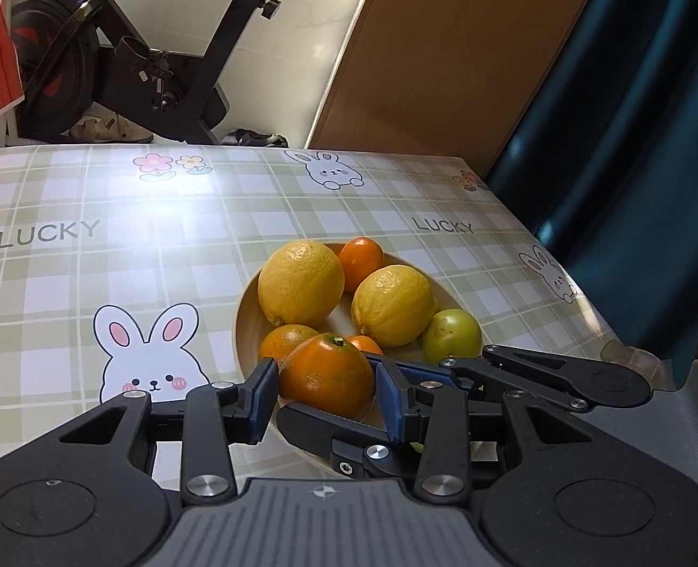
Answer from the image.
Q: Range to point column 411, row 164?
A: Around 555 mm
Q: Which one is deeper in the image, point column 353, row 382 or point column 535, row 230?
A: Point column 535, row 230
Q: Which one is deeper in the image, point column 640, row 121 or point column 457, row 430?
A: Point column 640, row 121
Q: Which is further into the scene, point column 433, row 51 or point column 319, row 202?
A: Point column 433, row 51
